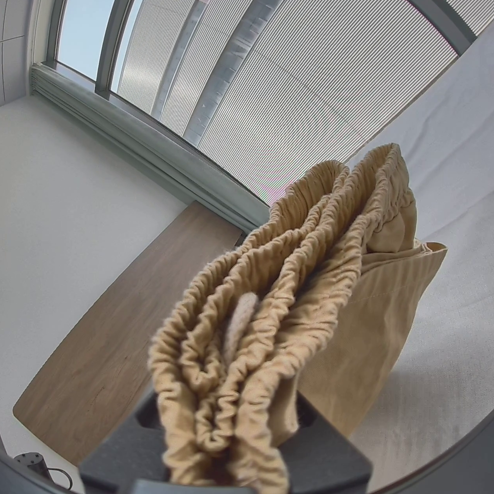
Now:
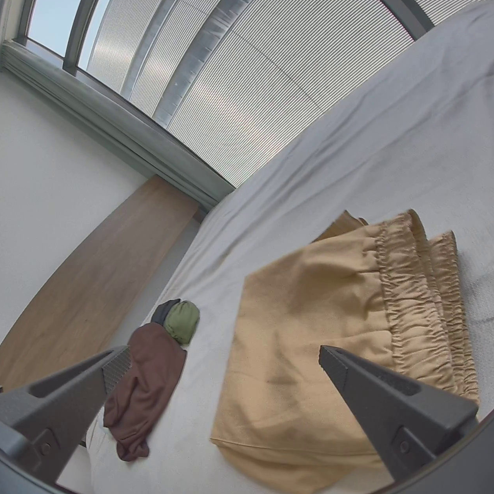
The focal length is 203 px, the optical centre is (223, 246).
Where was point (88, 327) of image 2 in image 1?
[128, 365]
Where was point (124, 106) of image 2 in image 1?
[160, 129]
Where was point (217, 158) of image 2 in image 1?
[257, 181]
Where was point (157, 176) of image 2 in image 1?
[197, 202]
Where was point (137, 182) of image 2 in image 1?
[177, 208]
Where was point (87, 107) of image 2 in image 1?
[118, 132]
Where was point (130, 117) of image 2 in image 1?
[164, 141]
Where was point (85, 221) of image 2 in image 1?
[122, 252]
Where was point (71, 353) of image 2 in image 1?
[111, 392]
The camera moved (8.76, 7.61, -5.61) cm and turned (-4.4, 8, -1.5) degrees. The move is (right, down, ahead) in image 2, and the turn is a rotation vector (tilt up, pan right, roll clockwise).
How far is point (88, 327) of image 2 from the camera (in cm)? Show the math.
Match in image 1: (128, 365)
Lens distortion: too large to triangulate
Depth by eye ~ 75.1 cm
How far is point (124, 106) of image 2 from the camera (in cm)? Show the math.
Match in image 1: (160, 129)
Lens distortion: too large to triangulate
Depth by eye ~ 112.0 cm
